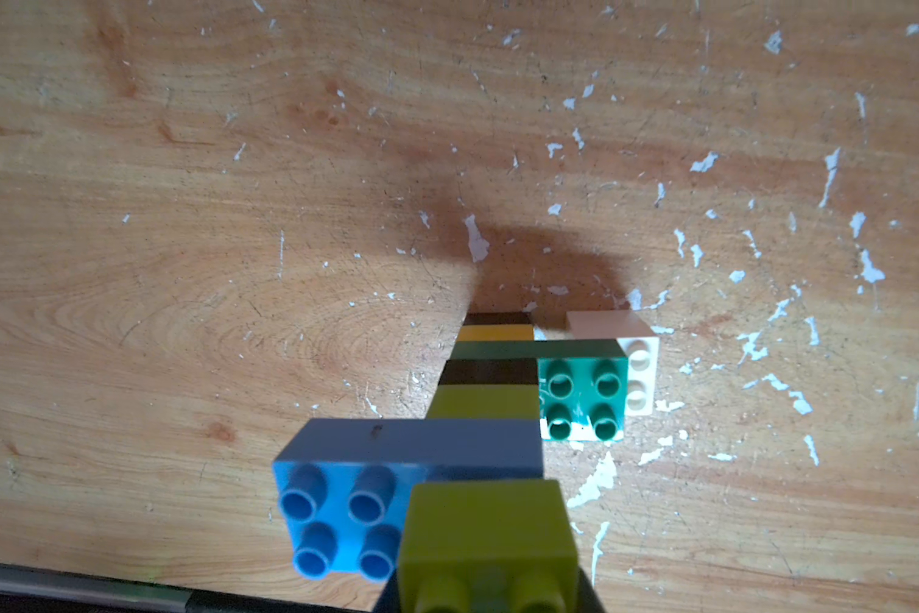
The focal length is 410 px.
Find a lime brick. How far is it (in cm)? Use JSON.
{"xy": [486, 574], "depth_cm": 6.2}
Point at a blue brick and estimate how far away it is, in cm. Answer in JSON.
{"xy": [349, 468], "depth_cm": 8.3}
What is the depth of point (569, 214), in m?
0.181
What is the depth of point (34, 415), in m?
0.230
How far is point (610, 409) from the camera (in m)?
0.152
